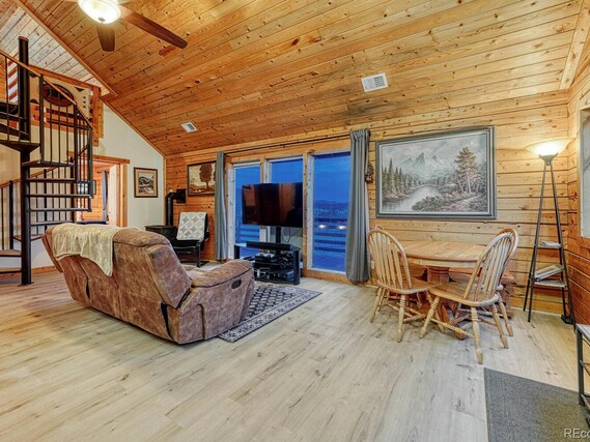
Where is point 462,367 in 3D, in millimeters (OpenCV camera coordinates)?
(1180, 1033, 2001)

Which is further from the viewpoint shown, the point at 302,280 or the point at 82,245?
the point at 302,280

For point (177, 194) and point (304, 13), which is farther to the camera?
point (177, 194)

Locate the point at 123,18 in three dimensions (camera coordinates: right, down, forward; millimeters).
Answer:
(-1420, -1689, 2413)

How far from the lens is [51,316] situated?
9.76 ft

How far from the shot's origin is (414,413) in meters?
1.56

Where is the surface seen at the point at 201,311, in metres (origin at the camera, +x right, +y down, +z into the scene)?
(-0.74, 0.72, 2.31)

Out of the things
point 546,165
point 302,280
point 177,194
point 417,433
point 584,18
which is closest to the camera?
point 417,433

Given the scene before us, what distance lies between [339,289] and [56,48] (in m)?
5.92

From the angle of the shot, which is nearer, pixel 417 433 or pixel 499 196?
pixel 417 433

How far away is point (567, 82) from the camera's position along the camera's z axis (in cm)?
286

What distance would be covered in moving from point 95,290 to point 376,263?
2.76m

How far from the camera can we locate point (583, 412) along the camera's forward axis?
60.8 inches

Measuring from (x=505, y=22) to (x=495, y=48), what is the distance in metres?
0.25

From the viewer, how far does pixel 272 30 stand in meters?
3.27

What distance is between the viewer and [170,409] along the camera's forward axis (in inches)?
63.3

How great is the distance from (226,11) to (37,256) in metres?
5.02

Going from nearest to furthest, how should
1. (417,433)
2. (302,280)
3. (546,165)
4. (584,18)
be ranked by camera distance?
(417,433) < (584,18) < (546,165) < (302,280)

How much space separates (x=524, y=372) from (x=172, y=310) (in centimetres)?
255

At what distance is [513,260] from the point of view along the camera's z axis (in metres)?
3.27

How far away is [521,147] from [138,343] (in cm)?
433

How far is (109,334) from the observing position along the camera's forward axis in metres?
2.55

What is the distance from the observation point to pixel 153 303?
230 centimetres
